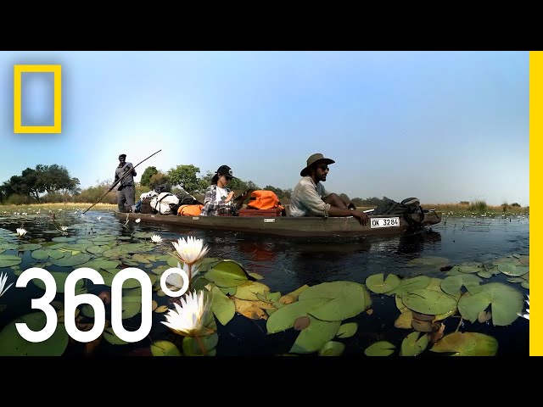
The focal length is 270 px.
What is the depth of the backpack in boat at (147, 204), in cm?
467.2
